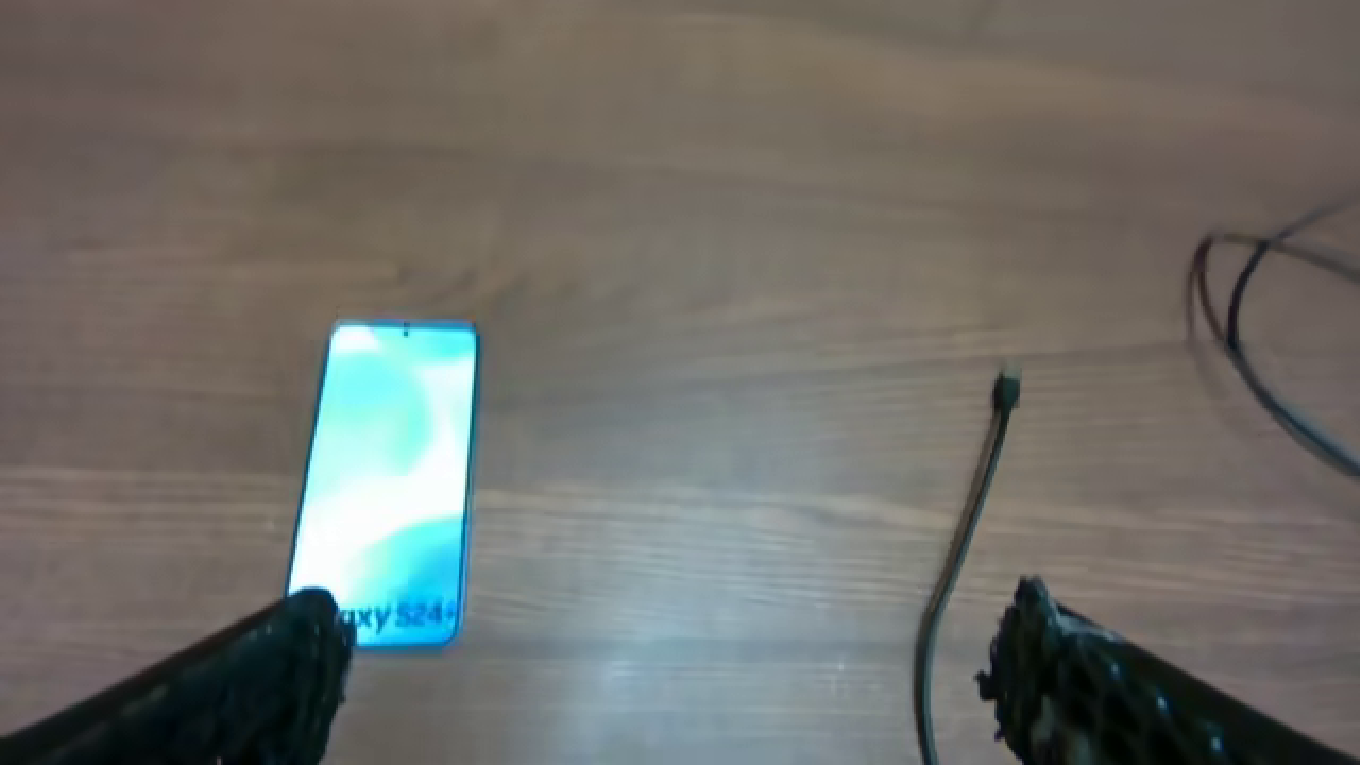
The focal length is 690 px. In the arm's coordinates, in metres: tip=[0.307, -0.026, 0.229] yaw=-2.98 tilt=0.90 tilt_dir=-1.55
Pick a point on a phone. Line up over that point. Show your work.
Phone: pixel (379, 538)
Going straight down, the gripper lands at: (584, 676)
Error right in the picture ≈ -0.098 m
Error up in the picture ≈ 0.057 m
Picture right, in the arm's axes = (cos(yaw), sin(yaw)) = (cos(-2.98), sin(-2.98)) = (-0.987, -0.161)
Picture up, in the arm's axes = (-sin(yaw), cos(yaw)) = (0.161, -0.987)
Move = error right × picture right + error up × picture up = -0.098 × (-0.987, -0.161) + 0.057 × (0.161, -0.987) = (0.106, -0.040) m
Target = tip + move = (0.307, -0.026) + (0.106, -0.040) = (0.413, -0.066) m
Length of the move = √(0.106² + (-0.040)²) = 0.113 m
Lined up to begin with (within 0.02 m)? 0.113 ≥ 0.02, so no
